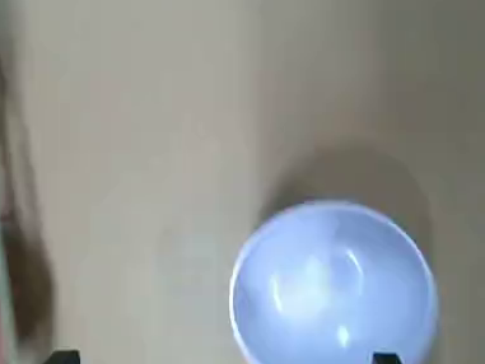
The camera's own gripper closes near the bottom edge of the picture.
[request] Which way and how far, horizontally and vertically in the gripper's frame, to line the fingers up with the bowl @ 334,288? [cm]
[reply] 6.0 centimeters to the right, 3.6 centimeters down.
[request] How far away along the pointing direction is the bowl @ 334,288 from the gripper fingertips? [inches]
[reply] Around 7.5 inches.
